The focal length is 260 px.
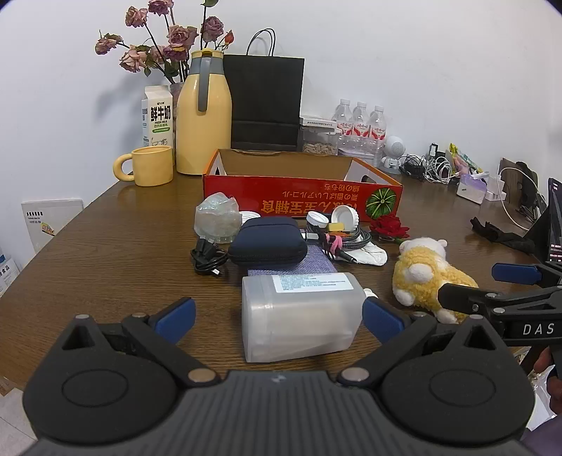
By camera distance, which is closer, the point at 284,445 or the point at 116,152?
the point at 284,445

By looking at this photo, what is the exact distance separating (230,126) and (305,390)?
0.64 meters

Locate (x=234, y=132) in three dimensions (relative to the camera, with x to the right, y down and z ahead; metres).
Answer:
(-0.129, -0.290, 0.701)

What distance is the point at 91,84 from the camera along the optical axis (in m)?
0.64

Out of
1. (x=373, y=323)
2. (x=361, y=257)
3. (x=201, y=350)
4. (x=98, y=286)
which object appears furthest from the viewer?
(x=361, y=257)

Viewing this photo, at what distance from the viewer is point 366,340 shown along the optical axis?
0.690 ft

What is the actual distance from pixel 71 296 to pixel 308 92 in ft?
2.73

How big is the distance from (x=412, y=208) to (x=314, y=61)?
0.57 metres

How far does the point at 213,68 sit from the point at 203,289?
517 mm

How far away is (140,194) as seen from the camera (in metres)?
0.47

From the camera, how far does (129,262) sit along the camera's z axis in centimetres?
27.8

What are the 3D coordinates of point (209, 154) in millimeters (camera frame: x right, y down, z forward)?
(-163, -187, 583)

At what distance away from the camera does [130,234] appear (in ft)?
1.10

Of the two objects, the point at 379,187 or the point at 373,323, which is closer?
the point at 373,323

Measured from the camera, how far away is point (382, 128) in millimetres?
792

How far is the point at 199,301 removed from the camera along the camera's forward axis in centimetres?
24.0

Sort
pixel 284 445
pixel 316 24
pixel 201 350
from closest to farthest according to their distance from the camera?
pixel 284 445 → pixel 201 350 → pixel 316 24

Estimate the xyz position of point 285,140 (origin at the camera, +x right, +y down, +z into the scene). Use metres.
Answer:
(0.018, -0.269, 0.721)

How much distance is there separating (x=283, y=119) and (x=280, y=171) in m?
0.20

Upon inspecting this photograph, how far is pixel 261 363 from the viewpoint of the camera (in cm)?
18.5

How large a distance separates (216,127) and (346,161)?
32.1 centimetres

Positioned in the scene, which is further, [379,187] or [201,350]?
[379,187]

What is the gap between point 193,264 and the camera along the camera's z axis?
292 mm
